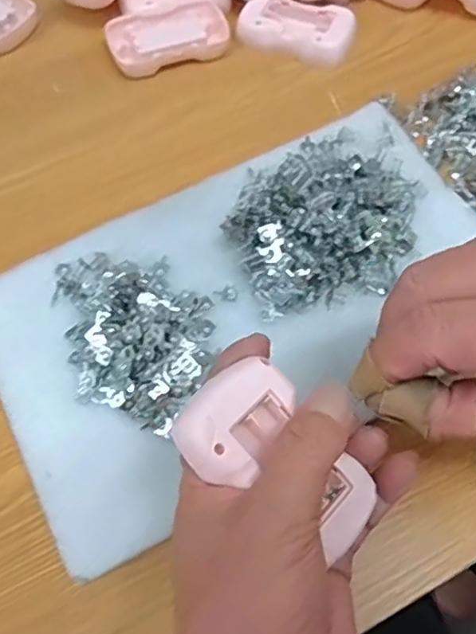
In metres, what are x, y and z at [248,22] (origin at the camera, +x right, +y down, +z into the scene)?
(0.008, -0.224, 0.474)

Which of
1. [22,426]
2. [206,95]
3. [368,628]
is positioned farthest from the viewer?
[206,95]

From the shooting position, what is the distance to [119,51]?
0.474 meters

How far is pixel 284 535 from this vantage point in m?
0.207

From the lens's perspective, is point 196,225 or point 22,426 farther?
point 196,225

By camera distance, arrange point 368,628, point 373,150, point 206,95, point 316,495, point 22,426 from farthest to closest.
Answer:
point 206,95, point 373,150, point 22,426, point 368,628, point 316,495

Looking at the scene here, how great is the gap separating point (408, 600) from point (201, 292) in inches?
7.70

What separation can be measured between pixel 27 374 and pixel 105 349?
4.5 cm

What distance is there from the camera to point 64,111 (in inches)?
17.96

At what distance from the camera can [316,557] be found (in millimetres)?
213

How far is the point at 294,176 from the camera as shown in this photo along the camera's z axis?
37.5 cm

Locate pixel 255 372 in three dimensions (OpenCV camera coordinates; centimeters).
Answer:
(0.7, 2.3, 25.0)

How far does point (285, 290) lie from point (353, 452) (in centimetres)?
12.3

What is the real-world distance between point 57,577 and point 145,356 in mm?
119

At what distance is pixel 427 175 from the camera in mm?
405

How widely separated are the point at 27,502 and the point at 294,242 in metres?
0.203

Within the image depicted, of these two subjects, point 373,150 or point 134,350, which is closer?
point 134,350

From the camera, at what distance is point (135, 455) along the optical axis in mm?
314

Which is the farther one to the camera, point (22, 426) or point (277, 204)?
point (277, 204)

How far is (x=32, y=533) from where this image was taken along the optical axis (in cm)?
30.8

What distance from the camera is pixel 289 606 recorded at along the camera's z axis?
0.198 meters

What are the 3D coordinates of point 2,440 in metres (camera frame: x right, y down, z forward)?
(-0.130, 0.069, 0.334)

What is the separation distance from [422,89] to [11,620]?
43.9 cm
